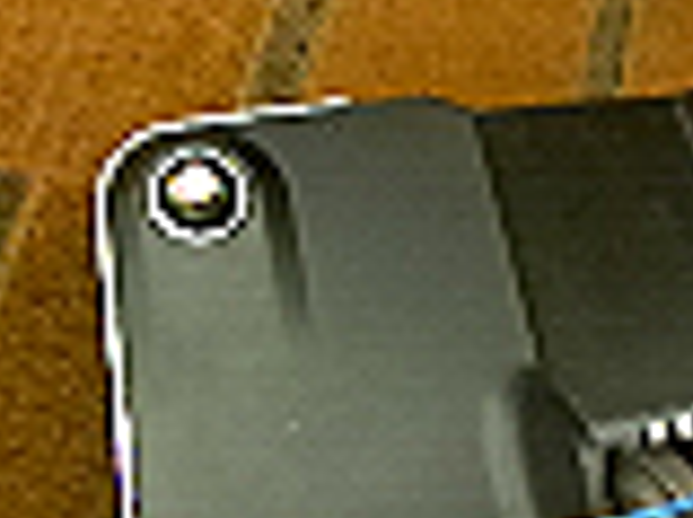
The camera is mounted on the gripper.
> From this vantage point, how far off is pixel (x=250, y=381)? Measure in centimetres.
Roughly 43.8 cm.
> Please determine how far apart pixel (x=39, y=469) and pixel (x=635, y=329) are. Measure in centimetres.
About 49.5 cm apart.
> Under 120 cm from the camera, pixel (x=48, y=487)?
Yes
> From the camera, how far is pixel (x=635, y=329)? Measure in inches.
It's roughly 19.0 in from the lens.
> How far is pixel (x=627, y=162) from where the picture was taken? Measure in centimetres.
The camera is 53.3 cm from pixel (x=627, y=162).
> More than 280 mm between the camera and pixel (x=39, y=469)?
Yes
